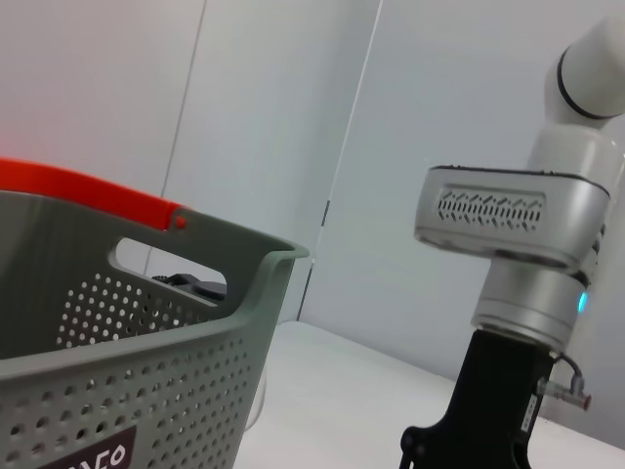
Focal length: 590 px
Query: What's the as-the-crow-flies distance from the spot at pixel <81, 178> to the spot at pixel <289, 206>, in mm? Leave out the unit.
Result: 421
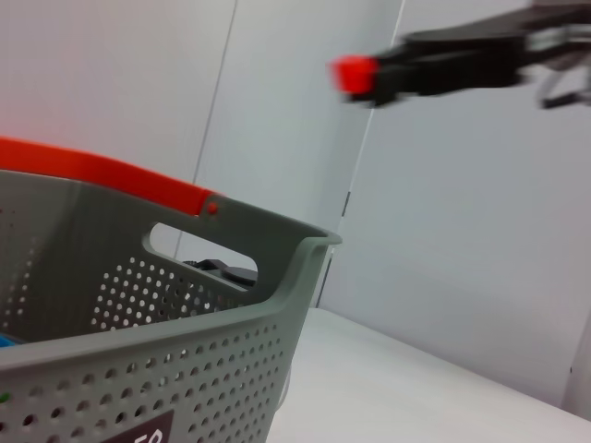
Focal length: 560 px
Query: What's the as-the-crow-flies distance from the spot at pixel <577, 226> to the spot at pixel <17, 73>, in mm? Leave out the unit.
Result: 727
